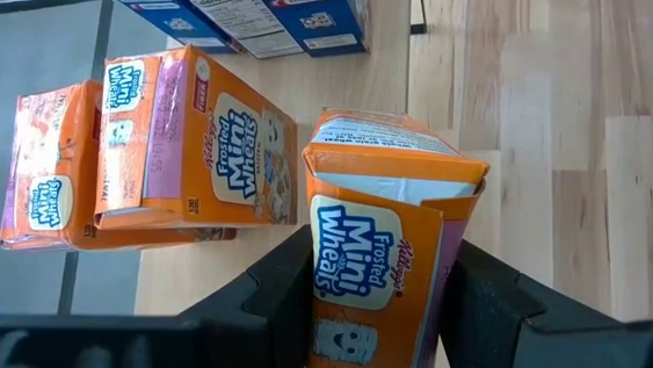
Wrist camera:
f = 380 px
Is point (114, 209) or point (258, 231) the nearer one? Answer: point (114, 209)
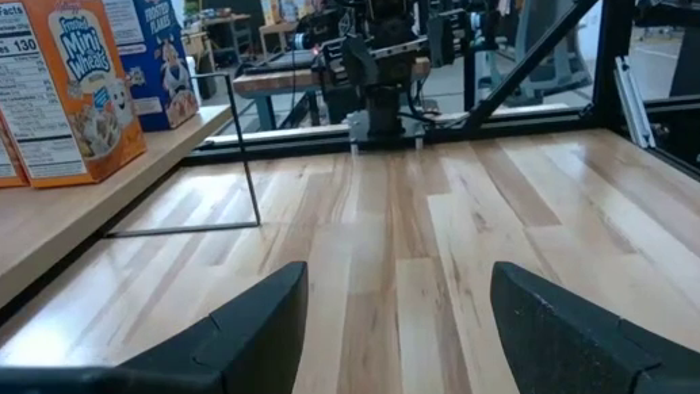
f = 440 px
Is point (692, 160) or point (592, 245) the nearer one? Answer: point (592, 245)
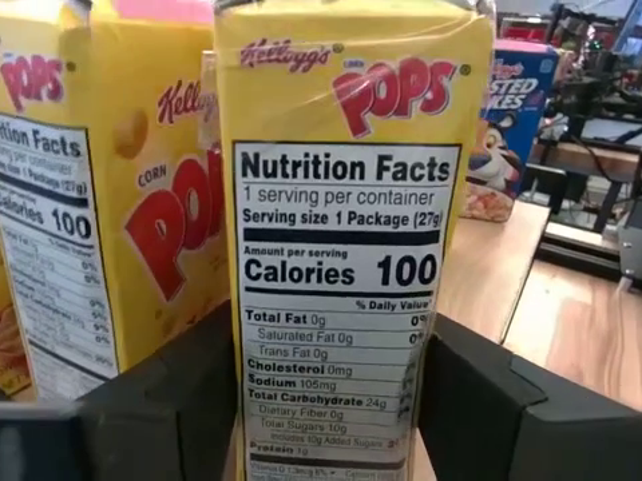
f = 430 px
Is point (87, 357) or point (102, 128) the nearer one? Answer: point (102, 128)
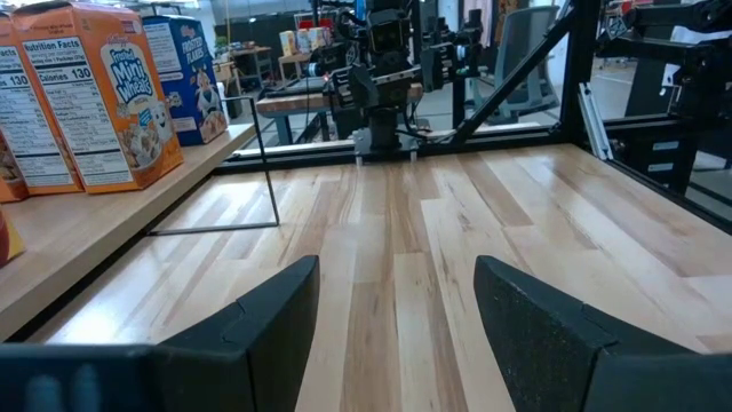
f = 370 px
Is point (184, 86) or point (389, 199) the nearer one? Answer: point (184, 86)
